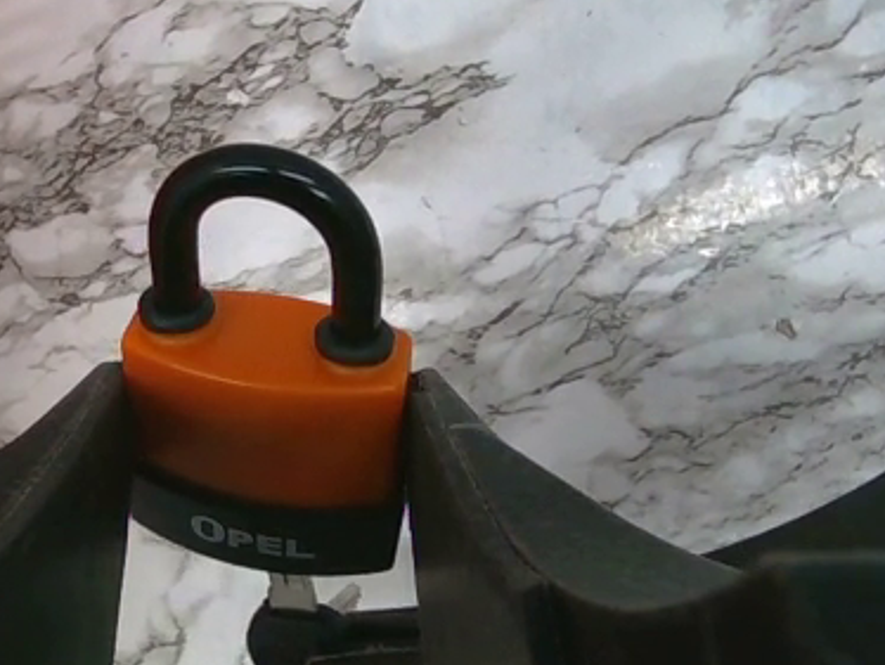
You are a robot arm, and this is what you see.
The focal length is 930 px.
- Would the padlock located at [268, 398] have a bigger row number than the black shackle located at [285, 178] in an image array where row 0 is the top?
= yes
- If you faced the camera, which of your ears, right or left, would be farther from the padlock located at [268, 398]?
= left
